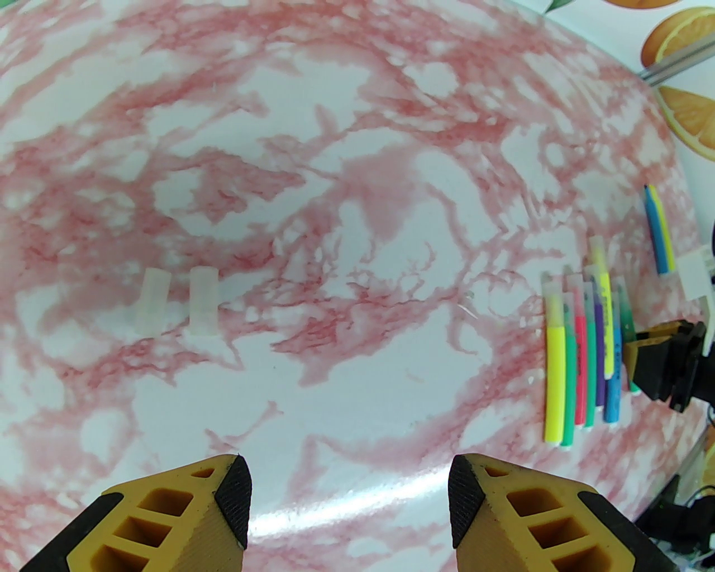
remaining end effector advance to the blue pen at (611,414): 0.119 m
the yellow pen at (552,289) left or right of hand: Right
sideways offset of the blue pen at (611,414) from fingertips: Right 0.263 m
the yellow pen at (552,289) depth estimate: 0.267 m
